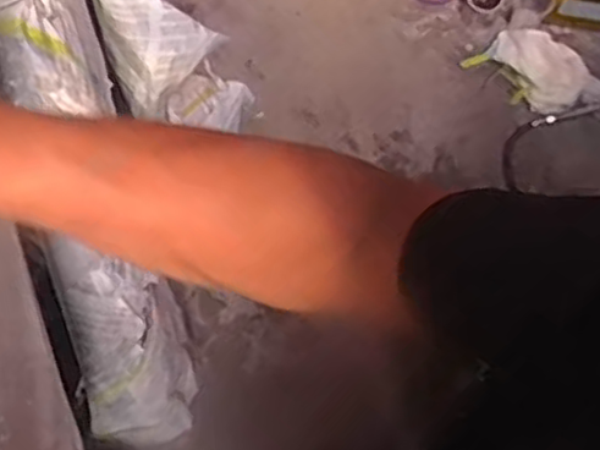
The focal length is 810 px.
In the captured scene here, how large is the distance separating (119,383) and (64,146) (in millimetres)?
699

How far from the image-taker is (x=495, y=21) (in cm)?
185.5

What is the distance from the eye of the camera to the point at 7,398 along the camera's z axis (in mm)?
515

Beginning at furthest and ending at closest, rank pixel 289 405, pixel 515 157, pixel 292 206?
pixel 515 157 > pixel 289 405 > pixel 292 206

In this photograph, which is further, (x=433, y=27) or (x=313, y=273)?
(x=433, y=27)

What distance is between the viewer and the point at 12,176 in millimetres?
319

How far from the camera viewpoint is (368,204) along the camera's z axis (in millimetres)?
408

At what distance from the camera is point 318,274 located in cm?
40.0

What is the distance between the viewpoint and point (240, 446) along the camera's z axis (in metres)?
1.435

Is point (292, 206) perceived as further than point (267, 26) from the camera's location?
No

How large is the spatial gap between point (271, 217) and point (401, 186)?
0.077 metres

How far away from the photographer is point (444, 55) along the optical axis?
1824 mm

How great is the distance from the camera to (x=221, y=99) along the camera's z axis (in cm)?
165.9

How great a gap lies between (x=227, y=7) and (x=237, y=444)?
0.946 metres

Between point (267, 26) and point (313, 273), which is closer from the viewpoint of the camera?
point (313, 273)

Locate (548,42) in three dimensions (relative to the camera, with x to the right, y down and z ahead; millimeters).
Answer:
(529, -394, 1769)

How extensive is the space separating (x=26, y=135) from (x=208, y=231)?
0.309ft

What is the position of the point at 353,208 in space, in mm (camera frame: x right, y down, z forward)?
(26, -9, 404)

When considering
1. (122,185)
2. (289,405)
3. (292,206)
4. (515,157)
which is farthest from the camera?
(515,157)

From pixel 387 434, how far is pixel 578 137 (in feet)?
2.562

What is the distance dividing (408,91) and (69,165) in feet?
4.879

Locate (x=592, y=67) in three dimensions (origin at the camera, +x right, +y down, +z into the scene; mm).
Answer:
(631, -344, 1809)

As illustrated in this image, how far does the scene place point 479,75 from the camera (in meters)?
1.802
